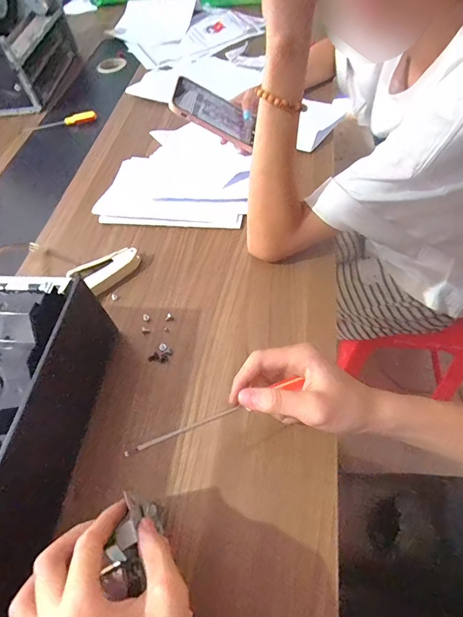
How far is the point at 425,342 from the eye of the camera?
0.773 m

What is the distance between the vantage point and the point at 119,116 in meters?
0.765

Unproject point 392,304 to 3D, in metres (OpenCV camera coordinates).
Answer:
(0.294, -0.006, 0.675)

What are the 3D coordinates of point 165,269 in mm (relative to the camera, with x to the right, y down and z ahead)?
(-87, -51, 486)

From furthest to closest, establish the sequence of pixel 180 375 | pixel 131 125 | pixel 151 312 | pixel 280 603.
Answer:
pixel 131 125
pixel 151 312
pixel 180 375
pixel 280 603

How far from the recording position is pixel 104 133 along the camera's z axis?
0.748 meters

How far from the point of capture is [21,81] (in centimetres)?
75.5

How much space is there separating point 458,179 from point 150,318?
38.8cm

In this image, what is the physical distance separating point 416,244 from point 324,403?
32.6 centimetres

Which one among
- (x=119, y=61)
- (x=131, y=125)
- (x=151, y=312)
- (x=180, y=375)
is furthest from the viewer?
(x=119, y=61)

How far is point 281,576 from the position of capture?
29.4 cm

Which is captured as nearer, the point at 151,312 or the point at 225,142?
the point at 151,312

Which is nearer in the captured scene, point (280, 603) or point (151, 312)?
point (280, 603)

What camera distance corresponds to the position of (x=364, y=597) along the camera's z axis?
43.9cm

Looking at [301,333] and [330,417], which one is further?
[301,333]

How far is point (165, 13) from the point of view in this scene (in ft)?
3.624

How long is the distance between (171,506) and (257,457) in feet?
0.285

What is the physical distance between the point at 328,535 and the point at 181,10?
4.327 ft

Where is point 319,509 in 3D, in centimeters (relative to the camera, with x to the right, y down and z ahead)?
(7.5, 17.1, 31.3)

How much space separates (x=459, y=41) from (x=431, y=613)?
0.625 metres

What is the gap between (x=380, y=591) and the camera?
43.1 cm

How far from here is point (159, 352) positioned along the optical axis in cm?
41.3

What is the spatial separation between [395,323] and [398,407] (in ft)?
1.443
